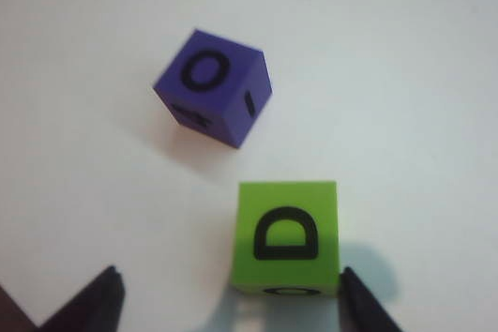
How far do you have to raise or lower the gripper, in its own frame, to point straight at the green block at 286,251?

8 centimeters down

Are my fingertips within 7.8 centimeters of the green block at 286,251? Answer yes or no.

no

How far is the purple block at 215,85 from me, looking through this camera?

26 centimeters

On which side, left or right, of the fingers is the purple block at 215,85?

left

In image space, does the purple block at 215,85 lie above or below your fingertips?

above

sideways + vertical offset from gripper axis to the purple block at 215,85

3 centimeters left / 4 centimeters down

